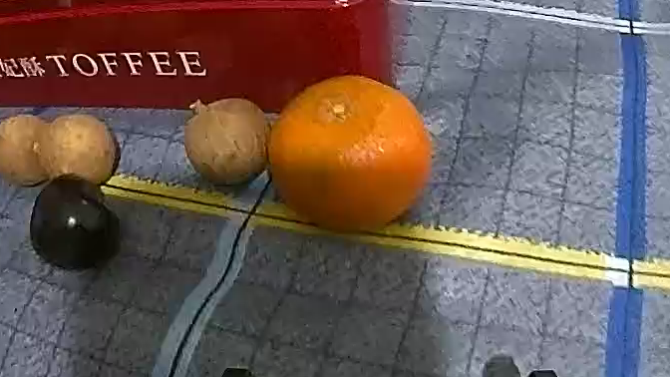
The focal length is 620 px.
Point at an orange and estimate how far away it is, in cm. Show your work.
Position in the image: (350, 147)
Edges: (278, 190), (421, 119)
Apparent size = √((421 - 278)² + (190 - 119)²) = 160 px
True size ≈ 4.0 cm
Distance from the camera = focal length × true size / apparent size = 620 × 4.0 / 160 = 15.5 cm
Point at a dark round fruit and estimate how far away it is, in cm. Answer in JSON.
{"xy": [73, 222], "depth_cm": 14.8}
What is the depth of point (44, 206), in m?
0.150
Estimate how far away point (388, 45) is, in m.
0.177
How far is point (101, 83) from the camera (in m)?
0.188
